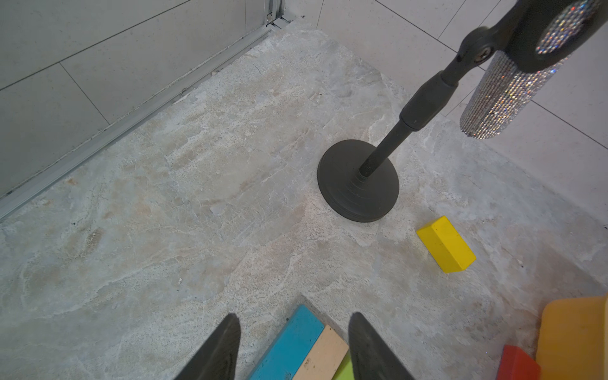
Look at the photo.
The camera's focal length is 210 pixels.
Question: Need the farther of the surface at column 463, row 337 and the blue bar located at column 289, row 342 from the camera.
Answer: surface at column 463, row 337

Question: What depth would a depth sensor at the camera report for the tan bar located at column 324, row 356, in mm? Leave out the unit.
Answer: 195

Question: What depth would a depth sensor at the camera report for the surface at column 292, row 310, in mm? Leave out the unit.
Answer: 217

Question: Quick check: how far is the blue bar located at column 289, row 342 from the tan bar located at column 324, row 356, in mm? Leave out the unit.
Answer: 35

